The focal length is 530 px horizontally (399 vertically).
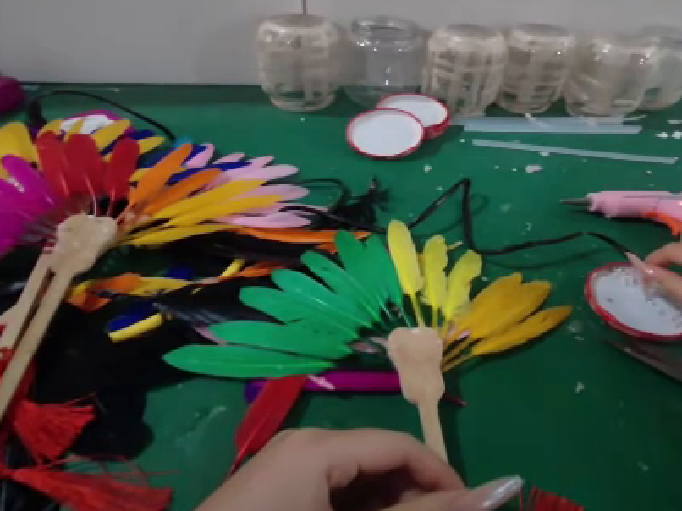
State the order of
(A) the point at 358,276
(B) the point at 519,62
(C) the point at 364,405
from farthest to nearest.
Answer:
1. (B) the point at 519,62
2. (A) the point at 358,276
3. (C) the point at 364,405

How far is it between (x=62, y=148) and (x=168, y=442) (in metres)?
0.27

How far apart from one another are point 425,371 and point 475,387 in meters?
0.03

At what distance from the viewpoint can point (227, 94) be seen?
57.8 cm

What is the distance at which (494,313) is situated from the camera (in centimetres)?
33.4

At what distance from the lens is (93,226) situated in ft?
1.18

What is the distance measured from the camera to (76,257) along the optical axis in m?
0.35

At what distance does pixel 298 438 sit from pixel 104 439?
12.7cm

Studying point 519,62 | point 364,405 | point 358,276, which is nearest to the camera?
point 364,405

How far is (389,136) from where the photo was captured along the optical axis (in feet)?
1.56

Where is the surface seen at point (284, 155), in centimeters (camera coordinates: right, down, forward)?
(-4.9, -12.2, 48.2)

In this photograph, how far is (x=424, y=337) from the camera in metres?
0.31

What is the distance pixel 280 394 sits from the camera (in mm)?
304

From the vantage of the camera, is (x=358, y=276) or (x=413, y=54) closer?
(x=358, y=276)

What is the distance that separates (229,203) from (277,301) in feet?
0.37

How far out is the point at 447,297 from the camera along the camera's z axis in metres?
0.34

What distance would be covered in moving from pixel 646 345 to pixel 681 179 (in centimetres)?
25.5

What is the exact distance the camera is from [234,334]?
33.1 centimetres

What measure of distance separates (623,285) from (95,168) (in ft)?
1.24

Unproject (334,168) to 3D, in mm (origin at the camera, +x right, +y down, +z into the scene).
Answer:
(-4, -102, 463)

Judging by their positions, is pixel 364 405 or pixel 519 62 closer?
pixel 364 405

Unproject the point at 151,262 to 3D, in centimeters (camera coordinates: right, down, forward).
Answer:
(-12.1, 0.1, 38.8)
